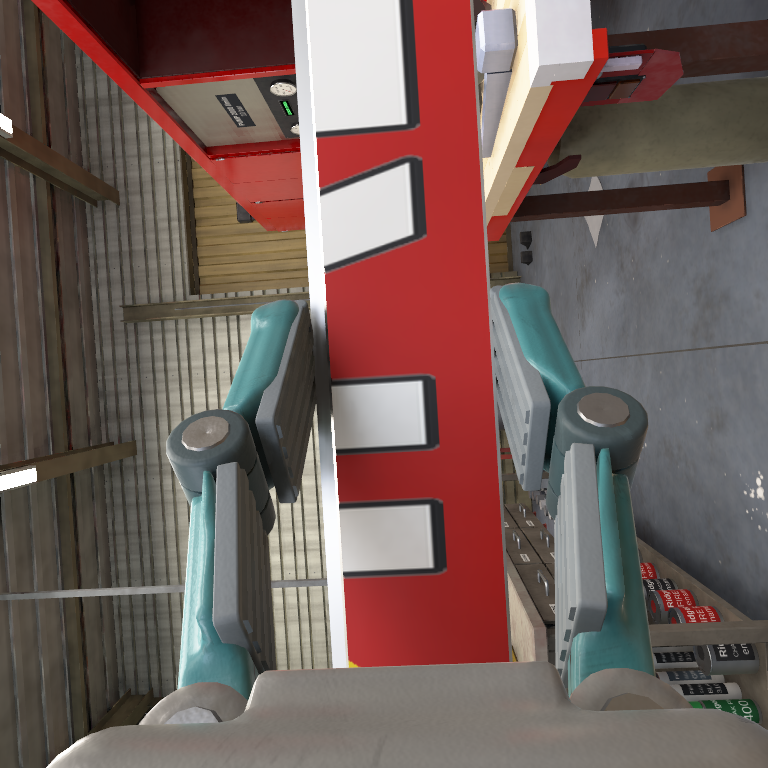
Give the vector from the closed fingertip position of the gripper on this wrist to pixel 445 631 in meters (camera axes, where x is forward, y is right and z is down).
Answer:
(0.002, 0.010, 0.063)

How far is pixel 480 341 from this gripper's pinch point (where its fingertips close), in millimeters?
20

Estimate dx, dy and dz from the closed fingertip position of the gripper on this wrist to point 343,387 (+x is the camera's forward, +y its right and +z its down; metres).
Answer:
(0.003, -0.014, 0.005)

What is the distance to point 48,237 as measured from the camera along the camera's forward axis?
5432 millimetres

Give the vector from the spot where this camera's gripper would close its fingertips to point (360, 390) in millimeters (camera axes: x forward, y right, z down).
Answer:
(3, -10, 6)

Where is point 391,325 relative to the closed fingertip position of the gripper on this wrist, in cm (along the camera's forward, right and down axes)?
(0.2, -0.2, -1.0)

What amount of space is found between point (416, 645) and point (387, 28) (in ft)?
0.484

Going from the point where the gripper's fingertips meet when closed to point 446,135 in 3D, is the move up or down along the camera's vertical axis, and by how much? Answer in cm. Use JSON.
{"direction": "up", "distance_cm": 5.5}

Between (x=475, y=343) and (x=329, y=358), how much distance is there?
3.5cm

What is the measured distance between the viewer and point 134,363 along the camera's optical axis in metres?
6.283

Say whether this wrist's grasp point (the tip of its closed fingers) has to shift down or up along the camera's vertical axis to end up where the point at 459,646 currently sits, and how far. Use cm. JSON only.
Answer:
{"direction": "down", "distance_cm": 6.7}

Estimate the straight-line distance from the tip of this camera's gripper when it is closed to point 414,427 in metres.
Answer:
0.015

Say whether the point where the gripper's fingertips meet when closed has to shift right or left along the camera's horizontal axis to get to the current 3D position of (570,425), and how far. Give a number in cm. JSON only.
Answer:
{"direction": "right", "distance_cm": 2.7}

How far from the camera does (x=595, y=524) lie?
83mm

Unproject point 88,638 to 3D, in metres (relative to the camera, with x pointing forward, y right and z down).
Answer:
(5.803, -2.957, 2.547)

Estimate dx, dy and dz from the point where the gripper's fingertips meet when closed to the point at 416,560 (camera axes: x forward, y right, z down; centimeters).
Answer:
(0.3, 0.4, 4.6)

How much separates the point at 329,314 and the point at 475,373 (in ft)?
0.124

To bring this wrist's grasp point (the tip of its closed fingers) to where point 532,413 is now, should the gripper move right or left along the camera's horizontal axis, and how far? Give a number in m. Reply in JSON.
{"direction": "right", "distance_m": 0.023}

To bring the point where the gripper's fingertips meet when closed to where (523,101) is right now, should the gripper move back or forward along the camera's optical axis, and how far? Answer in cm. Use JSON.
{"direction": "forward", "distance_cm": 92.3}

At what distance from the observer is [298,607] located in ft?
20.445
